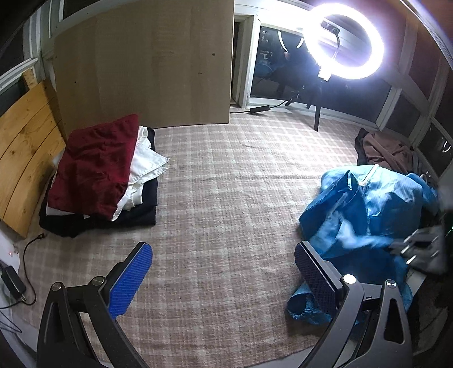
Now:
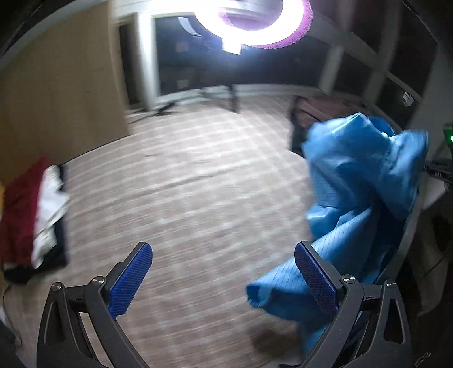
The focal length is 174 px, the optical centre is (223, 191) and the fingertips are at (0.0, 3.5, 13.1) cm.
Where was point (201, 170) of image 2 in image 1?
[296, 171]
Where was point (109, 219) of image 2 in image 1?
[211, 192]
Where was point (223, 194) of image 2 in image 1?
[314, 194]
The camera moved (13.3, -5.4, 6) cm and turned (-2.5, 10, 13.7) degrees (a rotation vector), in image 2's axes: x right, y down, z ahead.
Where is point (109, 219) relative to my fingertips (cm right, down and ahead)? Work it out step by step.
Same point in image 1: (211, 192)
Lens distortion: too large to triangulate
Depth by eye ≈ 26.9 cm
Right of the camera ≈ -21.2 cm
Down from the camera ≈ 5.3 cm
Offset = (right, down, depth) - fingertips = (-21.2, 5.3, 26.9) - (0.0, 3.5, 13.1) = (-21.2, 1.8, 13.8) cm
Would closing now pinch that exact spot? no
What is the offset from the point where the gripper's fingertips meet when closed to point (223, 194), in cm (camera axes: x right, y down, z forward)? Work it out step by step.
Same point in image 1: (314, 194)
Lens distortion: too large to triangulate
Depth by eye ≈ 32.1 cm
Right of the camera = (x - centre x) × depth / focal length = (223 - 223) × 32.1 / 174 = 0.0 cm
Down from the camera = (y - centre y) × depth / focal length = (194 - 191) × 32.1 / 174 = 0.6 cm
Offset = (right, down, depth) - fingertips = (0.0, 0.6, 32.1) - (0.0, 3.5, 13.1) = (0.0, -2.9, 19.0) cm
Would closing now pinch that exact spot? no
